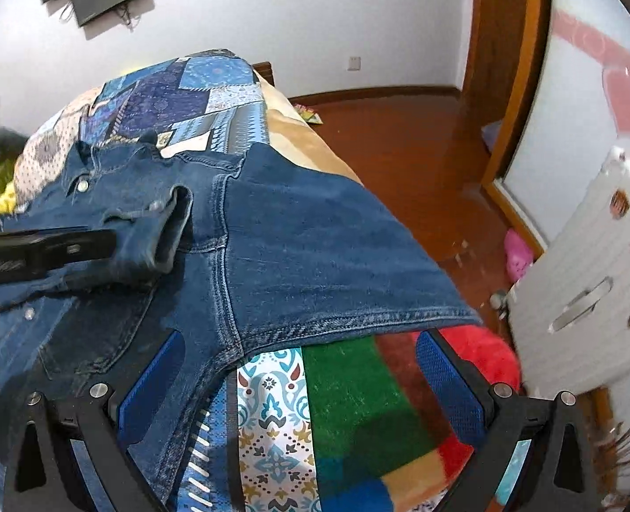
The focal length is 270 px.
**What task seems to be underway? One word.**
Folding

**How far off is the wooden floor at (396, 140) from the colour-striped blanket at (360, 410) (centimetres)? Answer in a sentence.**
The distance of the colour-striped blanket at (360, 410) from the wooden floor at (396, 140) is about 134.2 cm.

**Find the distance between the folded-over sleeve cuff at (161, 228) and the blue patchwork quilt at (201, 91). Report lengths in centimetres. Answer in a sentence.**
The blue patchwork quilt at (201, 91) lies at a distance from the folded-over sleeve cuff at (161, 228) of about 54.3 cm.

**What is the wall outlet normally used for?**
It supplies electricity to plugged-in devices.

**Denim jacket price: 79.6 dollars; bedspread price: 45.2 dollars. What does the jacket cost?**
79.6 dollars

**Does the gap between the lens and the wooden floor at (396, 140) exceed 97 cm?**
Yes.

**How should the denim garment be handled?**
Grip it by a seam or edge and smooth it flat as you fold.

